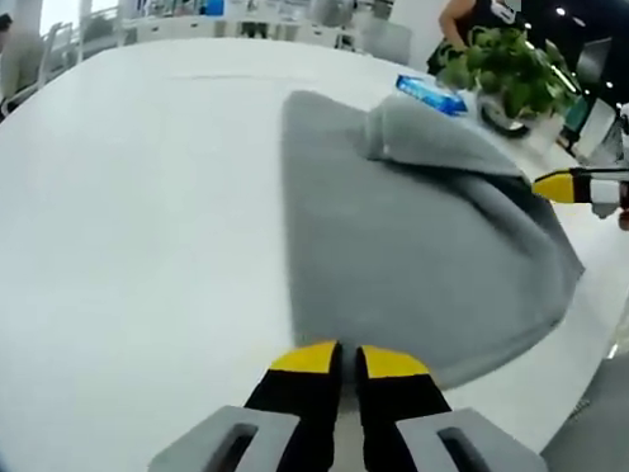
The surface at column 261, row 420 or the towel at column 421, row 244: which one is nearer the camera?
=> the surface at column 261, row 420
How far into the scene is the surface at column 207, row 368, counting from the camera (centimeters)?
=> 10.7 cm
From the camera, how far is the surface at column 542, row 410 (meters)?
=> 0.101 m
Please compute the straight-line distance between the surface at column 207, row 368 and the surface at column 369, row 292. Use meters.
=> 0.097 m
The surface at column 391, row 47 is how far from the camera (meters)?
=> 1.815 m
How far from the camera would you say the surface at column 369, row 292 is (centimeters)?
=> 15.0 cm
